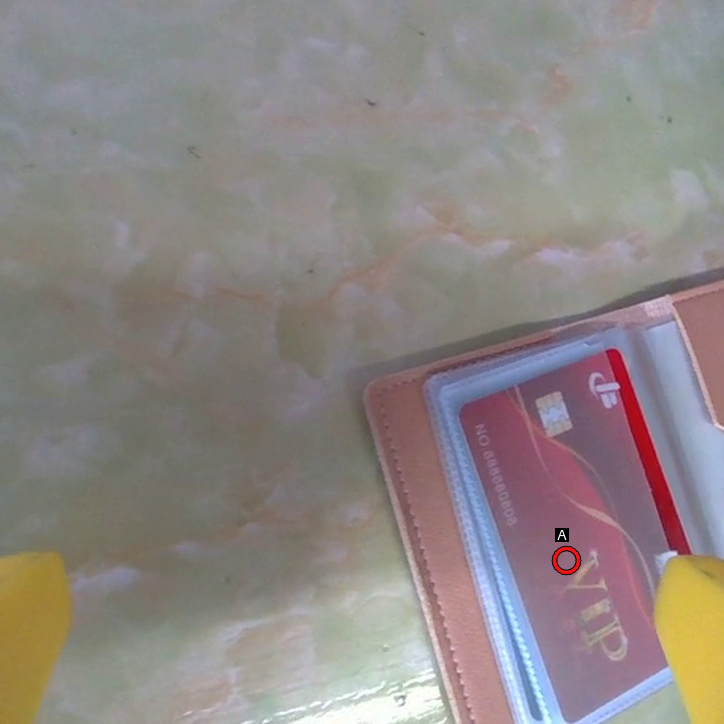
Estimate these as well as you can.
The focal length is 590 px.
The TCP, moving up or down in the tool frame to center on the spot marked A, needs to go 5.2cm down.
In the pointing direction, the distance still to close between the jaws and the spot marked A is 4.5cm.
